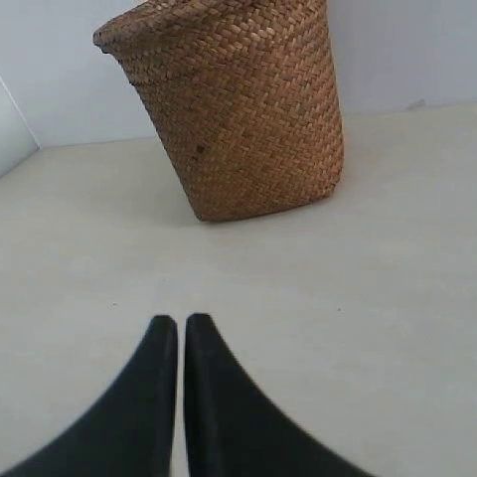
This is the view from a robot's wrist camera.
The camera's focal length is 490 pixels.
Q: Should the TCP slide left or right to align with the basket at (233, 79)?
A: Right
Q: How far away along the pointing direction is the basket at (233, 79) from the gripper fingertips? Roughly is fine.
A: 37cm
